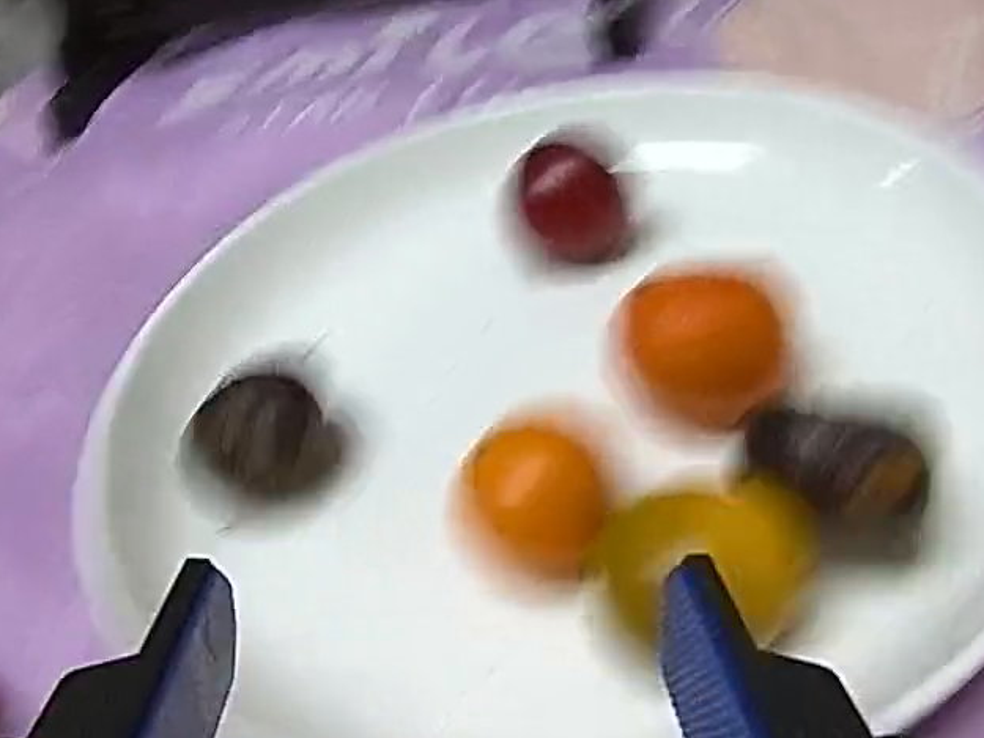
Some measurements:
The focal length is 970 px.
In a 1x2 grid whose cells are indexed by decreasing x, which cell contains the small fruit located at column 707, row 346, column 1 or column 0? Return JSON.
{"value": "column 0"}
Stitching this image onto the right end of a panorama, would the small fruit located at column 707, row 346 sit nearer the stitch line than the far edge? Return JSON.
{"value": "no"}
